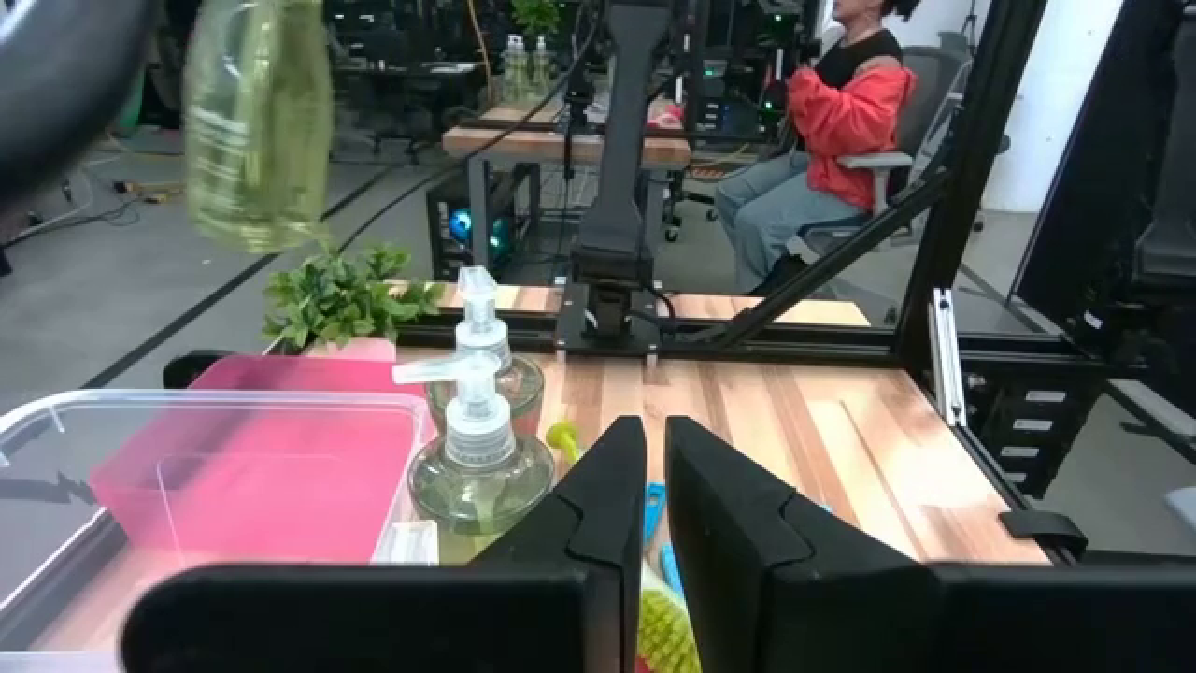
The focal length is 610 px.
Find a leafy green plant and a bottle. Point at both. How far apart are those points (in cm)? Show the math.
Leafy green plant: at (339, 301), depth ≈ 54.7 cm
Bottle: at (479, 477), depth ≈ 23.1 cm
Offset across the image ≈ 21.1 cm
Depth offset = 54.7 − 23.1 = 31.6 cm
Distance = √(offset across the image² + depth offset²) = √(21.1² + 31.6²) = 38.0 cm
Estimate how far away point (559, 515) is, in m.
0.07
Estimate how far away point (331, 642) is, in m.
0.04
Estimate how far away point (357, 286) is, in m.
0.56
